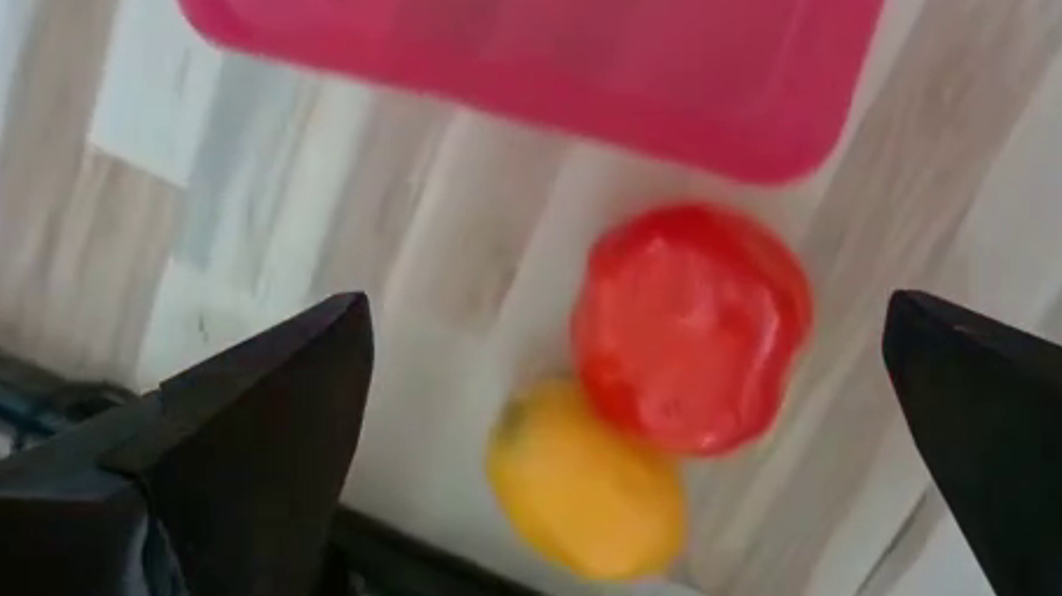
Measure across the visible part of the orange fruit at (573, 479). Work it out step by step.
True size ≈ 7.8 cm
Edges: (501, 420), (672, 559)
Size in the image = √((672 − 501)² + (559 − 420)²) = 220 px
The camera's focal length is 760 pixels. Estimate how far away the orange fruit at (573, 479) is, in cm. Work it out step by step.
Depth = focal length × true size ÷ size in the image = 760 × 7.8 ÷ 220 = 26.9 cm
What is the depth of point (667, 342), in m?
0.234
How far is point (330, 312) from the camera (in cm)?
9.9
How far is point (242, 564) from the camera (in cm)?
7.3
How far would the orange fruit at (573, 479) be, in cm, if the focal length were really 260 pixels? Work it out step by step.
Depth = focal length × true size ÷ size in the image = 260 × 7.8 ÷ 220 = 9.2 cm
